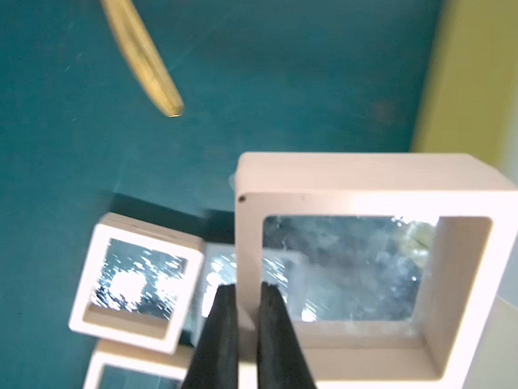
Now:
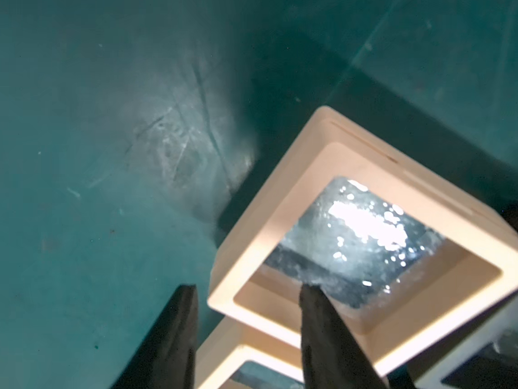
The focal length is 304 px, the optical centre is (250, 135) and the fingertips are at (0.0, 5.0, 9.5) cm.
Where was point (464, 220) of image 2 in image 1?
[163, 242]
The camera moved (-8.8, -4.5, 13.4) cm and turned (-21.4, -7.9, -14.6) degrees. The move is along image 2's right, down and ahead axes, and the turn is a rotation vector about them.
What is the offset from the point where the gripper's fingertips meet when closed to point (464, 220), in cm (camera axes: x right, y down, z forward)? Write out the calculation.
In image 1: (163, 242)
Lens distortion: small
Without the rotation = (163, 242) rotated by (21.4, 7.9, 14.6) degrees = (201, 106)
Parallax in x = 201 − 464 = -263 px
Pixels from centre = 201 − 250 = -49 px
Depth = (focal length × move right − pixels from centre × move ahead) / parallax = (304 × (-8.8) − (-49) × 13.4) / (-263) = (-2675.2 − (-656.6)) / (-263) = -2018.6 / (-263) = 7.7 cm
Right of the camera = (x − centre x) × depth / focal length = (464 − 250) × 7.7 / 304 = 5.4 cm
Down from the camera = (y − centre y) × depth / focal length = (220 − 135) × 7.7 / 304 = 2.2 cm
Offset = (right, down, depth) − fingertips = (5.4, 2.2, 7.7) − (0.0, 5.0, 9.5) = (5.4, -2.8, -1.8) cm
Between the fingers? no
